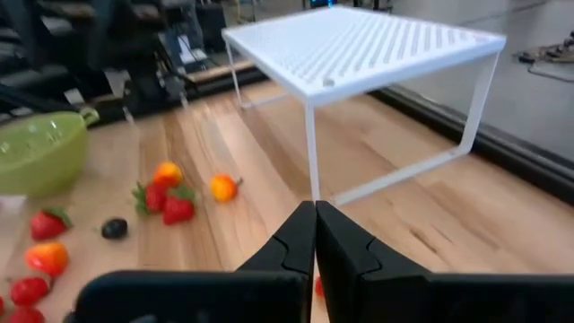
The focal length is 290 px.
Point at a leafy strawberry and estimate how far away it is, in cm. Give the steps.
Pixel: (50, 222)
Edge pixels: (42, 211), (55, 237)
Size in pixels = √((55 − 42)² + (237 − 211)²) = 29 px
Real size ≈ 3.2 cm
Distance from the camera = focal length × real size / size in pixels = 290 × 3.2 / 29 = 32.0 cm
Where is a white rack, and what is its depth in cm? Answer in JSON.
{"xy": [335, 52], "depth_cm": 31.1}
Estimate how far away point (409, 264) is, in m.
0.062
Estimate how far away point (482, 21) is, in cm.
387.1
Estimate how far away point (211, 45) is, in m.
3.388
